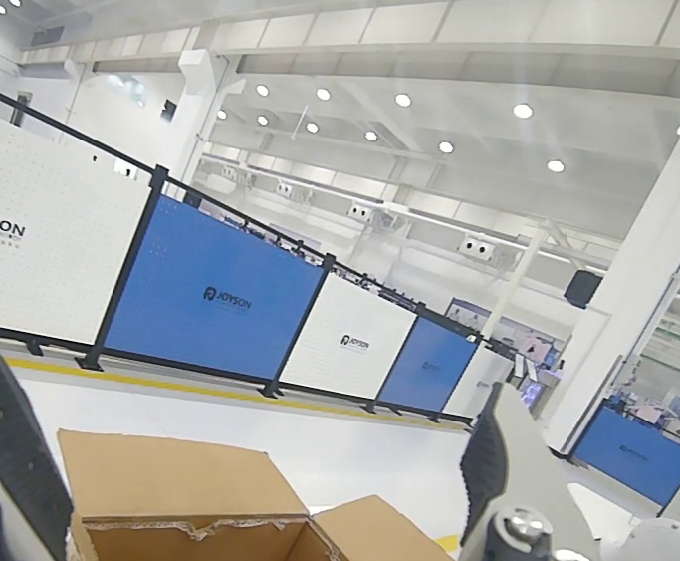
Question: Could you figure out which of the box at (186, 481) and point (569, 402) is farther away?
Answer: The farther one is point (569, 402).

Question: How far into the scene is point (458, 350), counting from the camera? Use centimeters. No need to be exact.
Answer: 535 cm, roughly.

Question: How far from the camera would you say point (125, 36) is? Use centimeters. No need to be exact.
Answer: Point (125, 36) sits about 957 cm away.

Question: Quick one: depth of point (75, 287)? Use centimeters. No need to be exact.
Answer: The depth is 238 cm.

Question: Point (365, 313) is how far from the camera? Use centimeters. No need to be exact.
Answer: It's roughly 413 cm from the lens.

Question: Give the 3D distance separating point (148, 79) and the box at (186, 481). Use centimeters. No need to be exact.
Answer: Straight line: 1055 cm.

